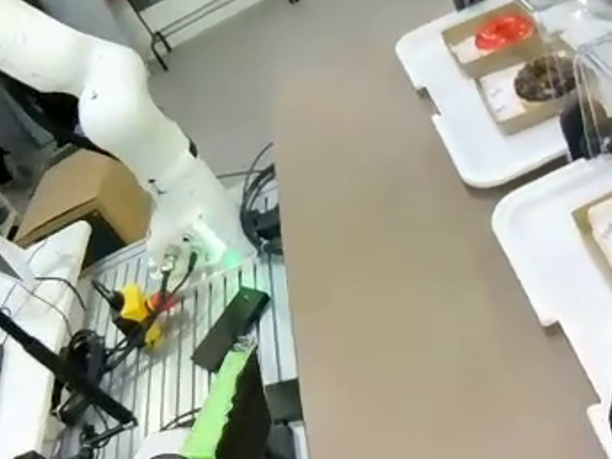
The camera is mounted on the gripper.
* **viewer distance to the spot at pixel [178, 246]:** 111.9 cm
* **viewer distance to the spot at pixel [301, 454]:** 79.1 cm
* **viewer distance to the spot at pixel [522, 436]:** 51.3 cm
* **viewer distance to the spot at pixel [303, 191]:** 92.6 cm
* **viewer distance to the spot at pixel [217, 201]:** 112.7 cm
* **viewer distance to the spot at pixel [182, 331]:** 108.3 cm
